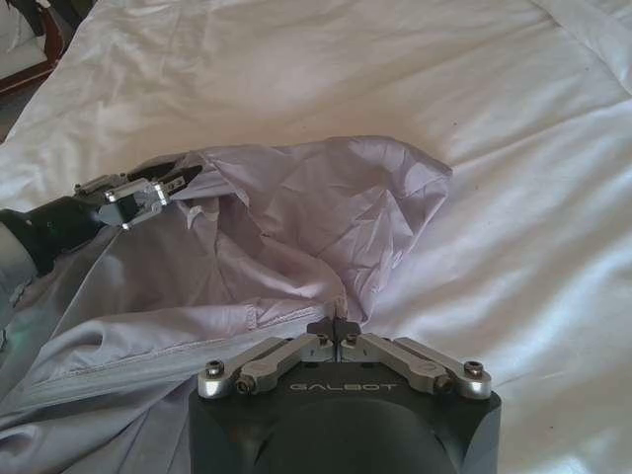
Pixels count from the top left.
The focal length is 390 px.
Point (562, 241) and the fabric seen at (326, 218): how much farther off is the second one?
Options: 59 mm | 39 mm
59 mm
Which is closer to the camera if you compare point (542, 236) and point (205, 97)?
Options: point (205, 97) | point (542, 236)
point (542, 236)
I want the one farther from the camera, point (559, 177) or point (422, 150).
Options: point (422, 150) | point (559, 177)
point (422, 150)
